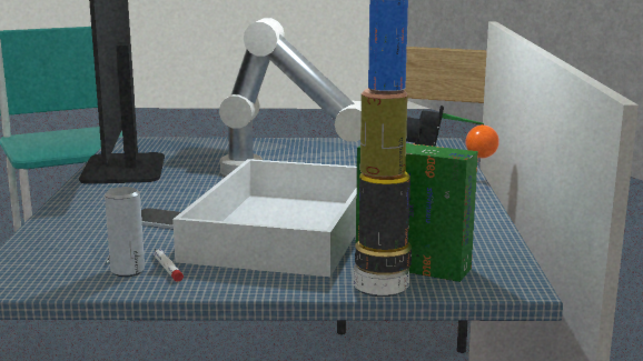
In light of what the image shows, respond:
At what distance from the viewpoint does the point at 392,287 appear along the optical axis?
4.166 feet

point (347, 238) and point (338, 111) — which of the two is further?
point (338, 111)

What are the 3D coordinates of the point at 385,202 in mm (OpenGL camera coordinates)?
(92, -32, -1234)

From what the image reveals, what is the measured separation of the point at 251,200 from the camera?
1.715 metres

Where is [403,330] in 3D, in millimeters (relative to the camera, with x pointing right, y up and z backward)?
(259, -475, -2714)

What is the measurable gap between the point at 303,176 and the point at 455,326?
1.227 metres

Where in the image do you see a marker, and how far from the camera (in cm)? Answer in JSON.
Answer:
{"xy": [168, 266], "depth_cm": 135.6}

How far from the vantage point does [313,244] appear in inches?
52.78

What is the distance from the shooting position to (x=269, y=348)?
2.602 meters

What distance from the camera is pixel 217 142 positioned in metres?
2.181

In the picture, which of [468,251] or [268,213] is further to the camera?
[268,213]

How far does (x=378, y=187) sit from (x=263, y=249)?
24.1 centimetres

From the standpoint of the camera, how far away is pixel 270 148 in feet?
6.980

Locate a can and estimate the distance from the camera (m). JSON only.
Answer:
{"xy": [125, 231], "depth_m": 1.325}

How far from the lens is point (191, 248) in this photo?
1.393m

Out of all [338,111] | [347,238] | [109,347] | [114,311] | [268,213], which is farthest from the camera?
[109,347]

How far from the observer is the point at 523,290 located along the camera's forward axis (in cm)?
129.8

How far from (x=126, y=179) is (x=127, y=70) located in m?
0.234

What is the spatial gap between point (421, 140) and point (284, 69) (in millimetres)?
320
